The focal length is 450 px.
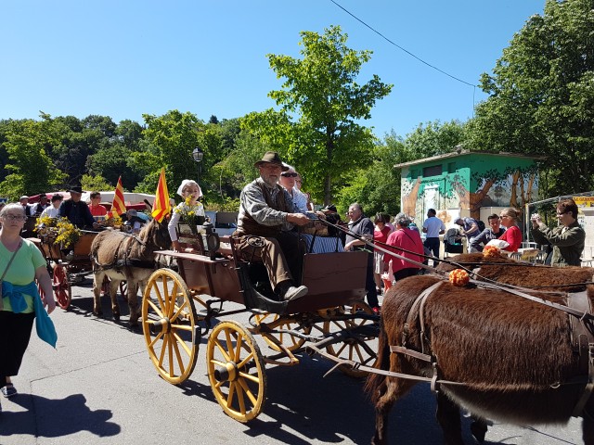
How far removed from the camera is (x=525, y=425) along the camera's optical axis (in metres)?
2.86

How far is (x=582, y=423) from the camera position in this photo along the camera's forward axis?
2660 mm

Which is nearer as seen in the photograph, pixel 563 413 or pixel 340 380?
pixel 563 413

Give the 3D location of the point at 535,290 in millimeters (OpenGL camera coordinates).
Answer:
(1592, -454, -3027)

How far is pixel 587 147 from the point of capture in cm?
2030

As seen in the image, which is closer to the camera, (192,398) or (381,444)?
(381,444)

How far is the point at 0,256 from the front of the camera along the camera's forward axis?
4.35 metres

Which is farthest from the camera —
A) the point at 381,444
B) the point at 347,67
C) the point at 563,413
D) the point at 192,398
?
the point at 347,67

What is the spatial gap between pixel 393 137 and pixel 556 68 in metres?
19.3

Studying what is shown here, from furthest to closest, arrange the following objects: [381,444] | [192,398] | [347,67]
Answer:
[347,67], [192,398], [381,444]

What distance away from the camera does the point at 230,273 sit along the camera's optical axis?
457 centimetres

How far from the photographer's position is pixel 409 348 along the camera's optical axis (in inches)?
132

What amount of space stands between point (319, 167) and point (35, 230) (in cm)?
1264

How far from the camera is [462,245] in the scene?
13.7 meters

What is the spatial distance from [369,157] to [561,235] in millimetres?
16579

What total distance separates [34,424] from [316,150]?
54.9 ft

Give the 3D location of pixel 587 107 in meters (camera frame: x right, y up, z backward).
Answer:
(12.40, 4.94, -19.44)

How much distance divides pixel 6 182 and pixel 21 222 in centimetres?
3251

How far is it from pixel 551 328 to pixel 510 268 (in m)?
0.94

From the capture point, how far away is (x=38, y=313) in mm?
4535

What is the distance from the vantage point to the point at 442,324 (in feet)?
10.0

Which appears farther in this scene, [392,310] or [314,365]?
[314,365]

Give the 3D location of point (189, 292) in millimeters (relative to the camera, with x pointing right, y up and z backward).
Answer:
(-1118, -731, -4742)
